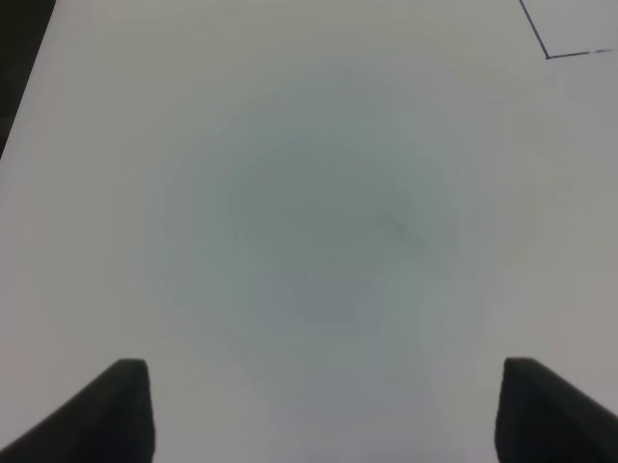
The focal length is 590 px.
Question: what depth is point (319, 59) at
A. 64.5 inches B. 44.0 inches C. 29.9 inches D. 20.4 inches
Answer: D. 20.4 inches

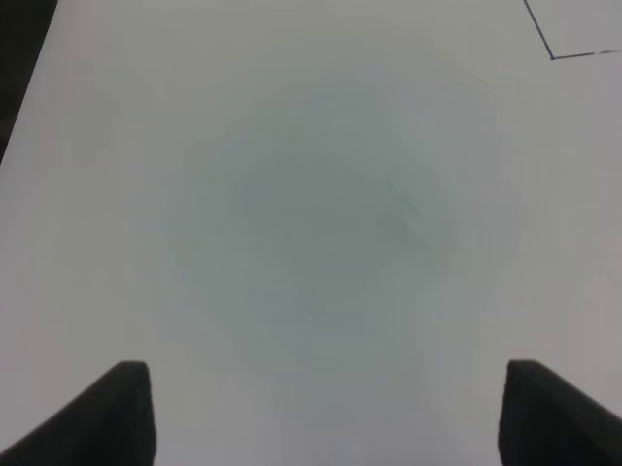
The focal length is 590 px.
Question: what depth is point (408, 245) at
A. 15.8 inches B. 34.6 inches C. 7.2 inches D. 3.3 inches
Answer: A. 15.8 inches

